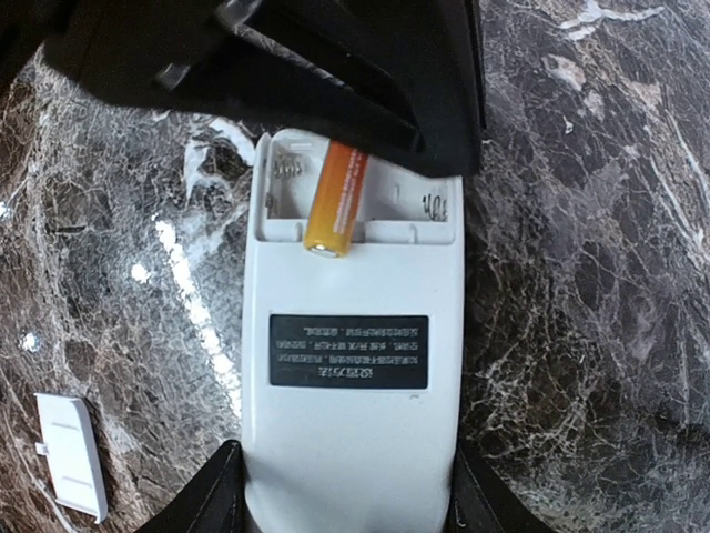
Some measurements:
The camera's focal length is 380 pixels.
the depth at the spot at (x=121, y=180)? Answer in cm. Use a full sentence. From where the picture was taken, the spot at (x=121, y=180) is about 12 cm away.
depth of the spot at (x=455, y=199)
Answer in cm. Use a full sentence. Along the camera's viewing axis, the spot at (x=455, y=199) is 9 cm out.
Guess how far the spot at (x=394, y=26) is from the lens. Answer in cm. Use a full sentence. In this image, the depth of the spot at (x=394, y=26) is roughly 4 cm.
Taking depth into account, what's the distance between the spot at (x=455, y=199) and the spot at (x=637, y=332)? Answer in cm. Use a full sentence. As the crow flies, the spot at (x=455, y=199) to the spot at (x=637, y=332) is 7 cm.
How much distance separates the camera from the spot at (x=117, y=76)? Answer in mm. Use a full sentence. The spot at (x=117, y=76) appears at a camera distance of 47 mm.
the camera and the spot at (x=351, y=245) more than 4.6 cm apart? yes
